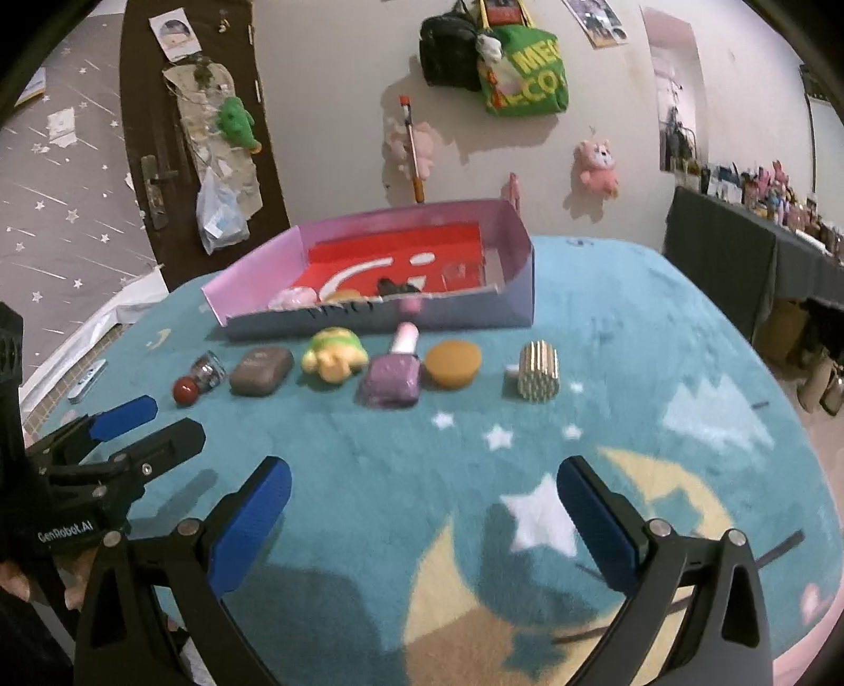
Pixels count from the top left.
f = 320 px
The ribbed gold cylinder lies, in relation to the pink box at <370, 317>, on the right side of it in the image.
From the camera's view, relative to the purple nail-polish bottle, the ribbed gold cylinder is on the right.
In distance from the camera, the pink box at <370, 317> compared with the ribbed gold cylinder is farther.
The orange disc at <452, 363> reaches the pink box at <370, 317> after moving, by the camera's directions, 6.2 cm to the left, 3.8 cm up and 5.3 cm forward.
